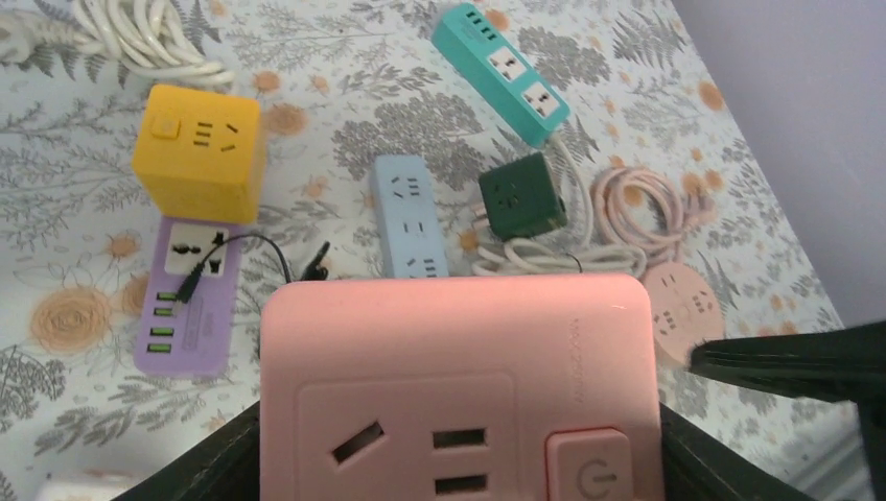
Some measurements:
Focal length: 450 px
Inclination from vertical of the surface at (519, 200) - 44 deg
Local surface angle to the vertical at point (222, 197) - 0 deg
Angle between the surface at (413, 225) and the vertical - 89 deg
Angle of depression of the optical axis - 61 deg
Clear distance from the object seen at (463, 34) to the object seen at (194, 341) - 272 mm
